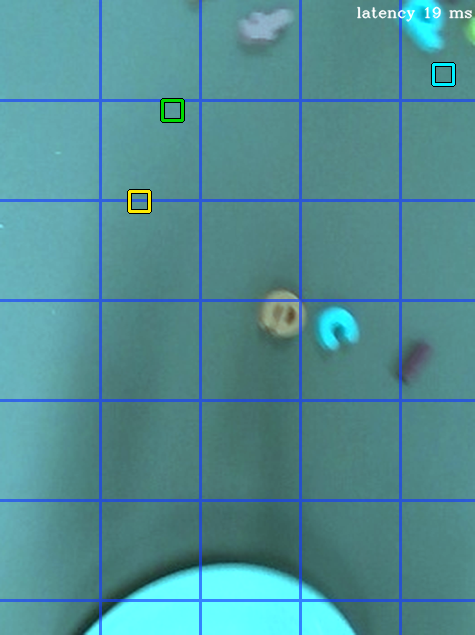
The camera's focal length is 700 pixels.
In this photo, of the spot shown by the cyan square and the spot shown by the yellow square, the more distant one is the spot shown by the cyan square.
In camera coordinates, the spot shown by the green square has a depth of 401 millimetres.
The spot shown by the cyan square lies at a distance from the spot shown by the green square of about 188 millimetres.
